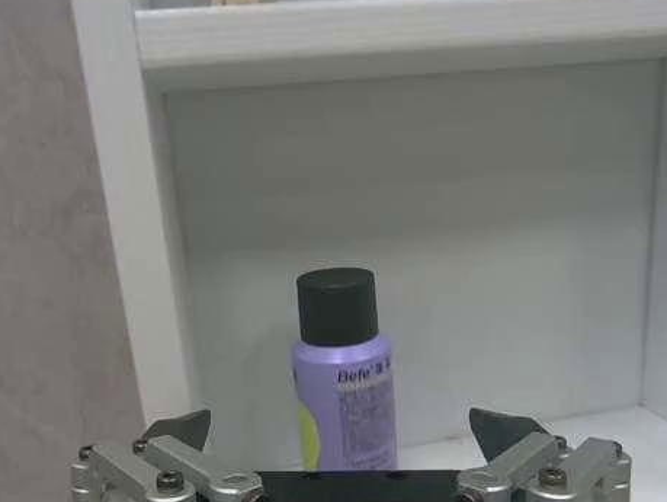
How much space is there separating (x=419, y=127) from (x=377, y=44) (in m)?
0.107

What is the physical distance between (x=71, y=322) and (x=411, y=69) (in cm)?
20.7

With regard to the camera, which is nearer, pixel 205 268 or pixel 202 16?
pixel 202 16

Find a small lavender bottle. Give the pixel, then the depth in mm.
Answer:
(346, 389), 236 mm

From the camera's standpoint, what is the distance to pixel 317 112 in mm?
287

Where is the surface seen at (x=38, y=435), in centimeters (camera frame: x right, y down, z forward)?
(-15.9, 9.9, 29.4)

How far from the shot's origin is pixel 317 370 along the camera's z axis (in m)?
0.237

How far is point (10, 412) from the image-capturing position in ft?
0.948

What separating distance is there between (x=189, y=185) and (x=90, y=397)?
12.7 cm

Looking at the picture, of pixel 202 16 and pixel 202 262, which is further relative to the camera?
pixel 202 262

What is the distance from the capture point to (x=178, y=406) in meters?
0.199

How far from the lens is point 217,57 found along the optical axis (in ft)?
0.615

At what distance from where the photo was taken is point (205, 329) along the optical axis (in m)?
0.292

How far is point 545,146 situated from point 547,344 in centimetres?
11.4

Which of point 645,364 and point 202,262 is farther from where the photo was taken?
point 645,364

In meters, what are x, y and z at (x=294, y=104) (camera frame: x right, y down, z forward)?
(-0.019, -0.071, 0.283)

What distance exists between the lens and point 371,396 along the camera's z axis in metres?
0.239

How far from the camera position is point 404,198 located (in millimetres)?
305
